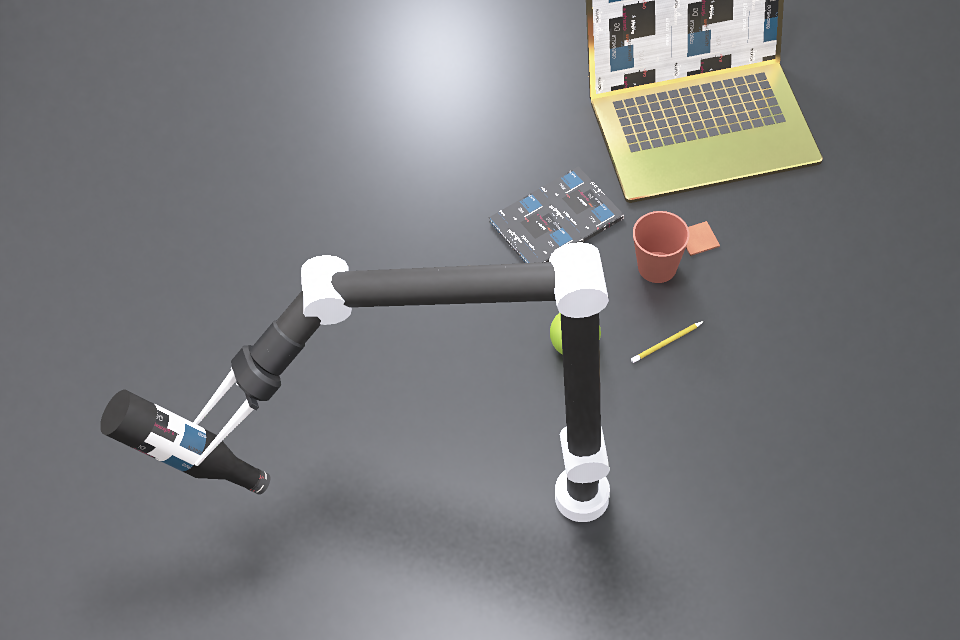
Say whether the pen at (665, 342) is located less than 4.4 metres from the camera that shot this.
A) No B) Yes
B
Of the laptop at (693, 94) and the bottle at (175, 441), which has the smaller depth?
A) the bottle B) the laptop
A
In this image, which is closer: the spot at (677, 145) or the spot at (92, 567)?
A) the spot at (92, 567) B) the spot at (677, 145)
A
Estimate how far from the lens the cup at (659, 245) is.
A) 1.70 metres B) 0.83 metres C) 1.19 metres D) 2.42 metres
D
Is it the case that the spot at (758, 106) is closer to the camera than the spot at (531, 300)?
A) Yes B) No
B
